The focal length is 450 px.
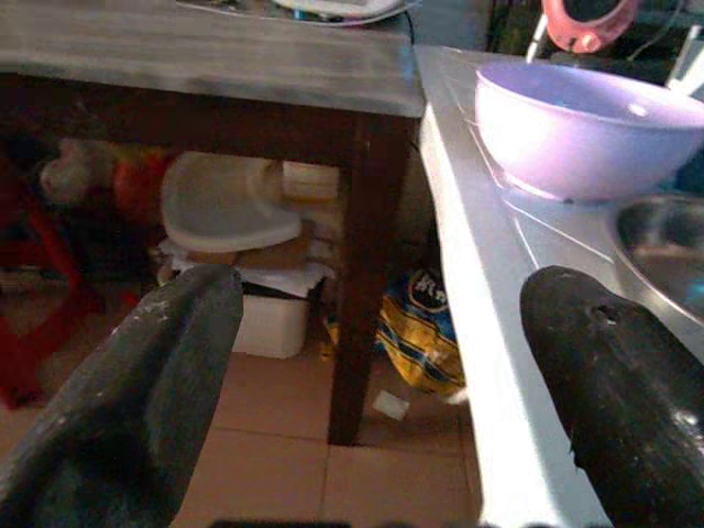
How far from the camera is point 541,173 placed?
10.74 inches

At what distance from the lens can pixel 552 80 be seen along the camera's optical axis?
330 mm

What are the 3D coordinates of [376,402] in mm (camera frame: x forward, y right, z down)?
(971, 45, 299)

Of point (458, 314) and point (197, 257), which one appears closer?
point (458, 314)

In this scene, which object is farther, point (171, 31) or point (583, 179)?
point (171, 31)

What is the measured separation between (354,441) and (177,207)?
0.624m

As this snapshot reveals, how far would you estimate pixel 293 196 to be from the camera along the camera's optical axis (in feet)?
3.449

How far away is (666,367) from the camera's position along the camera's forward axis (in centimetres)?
6.3

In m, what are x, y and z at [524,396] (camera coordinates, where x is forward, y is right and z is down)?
(0.162, 0.061, 0.048)

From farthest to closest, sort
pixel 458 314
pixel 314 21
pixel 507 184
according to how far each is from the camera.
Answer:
pixel 314 21, pixel 507 184, pixel 458 314

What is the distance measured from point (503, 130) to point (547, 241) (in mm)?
76

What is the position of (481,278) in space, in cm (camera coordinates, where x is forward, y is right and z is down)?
(22.1, 6.2, 0.7)

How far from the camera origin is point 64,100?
487 mm

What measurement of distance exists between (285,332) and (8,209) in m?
0.564

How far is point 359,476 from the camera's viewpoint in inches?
33.37

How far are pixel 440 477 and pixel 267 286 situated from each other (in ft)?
1.640

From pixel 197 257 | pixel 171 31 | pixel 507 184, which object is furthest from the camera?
pixel 197 257

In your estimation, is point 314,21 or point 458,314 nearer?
point 458,314

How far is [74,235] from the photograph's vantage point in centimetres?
109.0

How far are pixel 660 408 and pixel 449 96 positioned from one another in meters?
0.447

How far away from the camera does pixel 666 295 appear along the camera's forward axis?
0.173 meters

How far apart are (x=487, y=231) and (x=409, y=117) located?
24.7 cm

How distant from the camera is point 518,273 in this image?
226 mm
